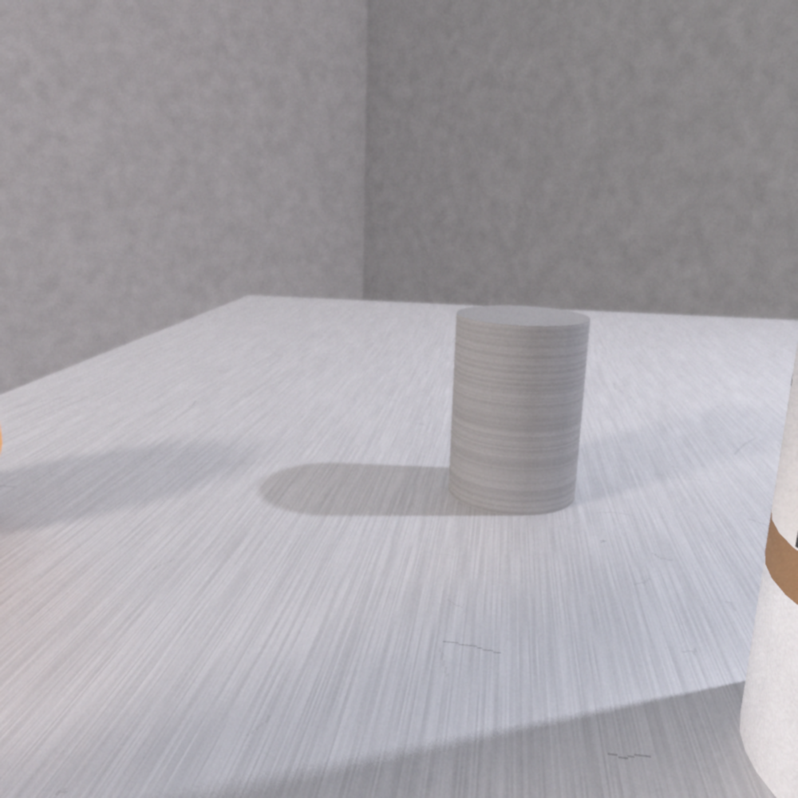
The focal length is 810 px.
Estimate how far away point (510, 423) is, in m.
0.28
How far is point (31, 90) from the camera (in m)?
3.13
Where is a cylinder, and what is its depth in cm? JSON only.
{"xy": [517, 408], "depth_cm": 28.1}
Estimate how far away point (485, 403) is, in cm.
28.5
